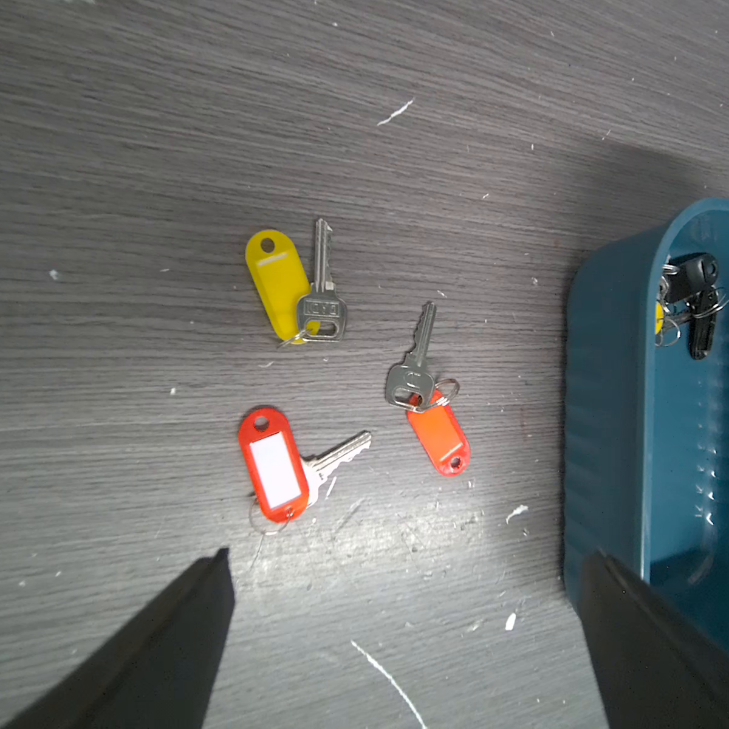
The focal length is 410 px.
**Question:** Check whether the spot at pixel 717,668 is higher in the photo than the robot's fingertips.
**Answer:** No.

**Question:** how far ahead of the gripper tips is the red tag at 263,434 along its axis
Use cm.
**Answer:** 8.4 centimeters ahead.

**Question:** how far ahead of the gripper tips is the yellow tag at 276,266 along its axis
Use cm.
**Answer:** 11.4 centimeters ahead.

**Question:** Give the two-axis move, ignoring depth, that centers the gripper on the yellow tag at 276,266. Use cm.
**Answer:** The offset is 5.3 centimeters to the left and 3.9 centimeters up.

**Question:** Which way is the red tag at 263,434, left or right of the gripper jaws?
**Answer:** Confirmed: left.

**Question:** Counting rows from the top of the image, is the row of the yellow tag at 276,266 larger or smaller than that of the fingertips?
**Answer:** The row number is smaller for the yellow tag at 276,266.

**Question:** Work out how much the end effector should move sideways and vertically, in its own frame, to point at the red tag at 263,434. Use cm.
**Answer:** To line the gripper up with the red tag at 263,434 in its own frame, it should move 5.9 centimeters to the left and 2.4 centimeters down.

